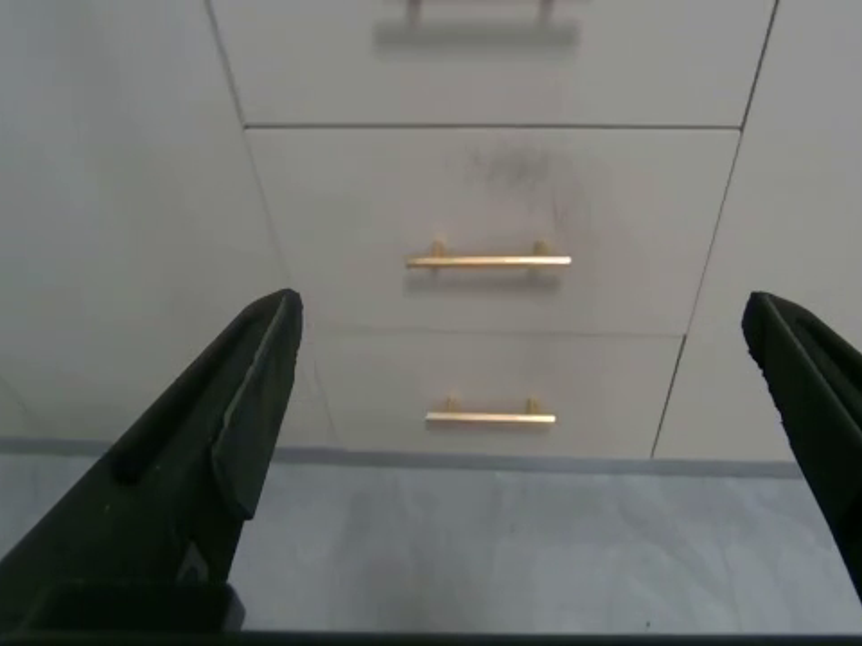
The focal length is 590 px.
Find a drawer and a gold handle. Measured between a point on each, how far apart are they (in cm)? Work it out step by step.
Drawer: pixel (624, 61), depth ≈ 44.2 cm
Gold handle: pixel (437, 261), depth ≈ 55.9 cm
Difference across the image ≈ 20.4 cm
Depth difference = 55.9 − 44.2 = 11.7 cm
Distance = √(difference across the image² + depth difference²) = √(20.4² + 11.7²) = 23.5 cm
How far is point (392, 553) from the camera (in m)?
0.754
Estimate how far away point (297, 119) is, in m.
0.477
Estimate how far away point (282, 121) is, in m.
0.479
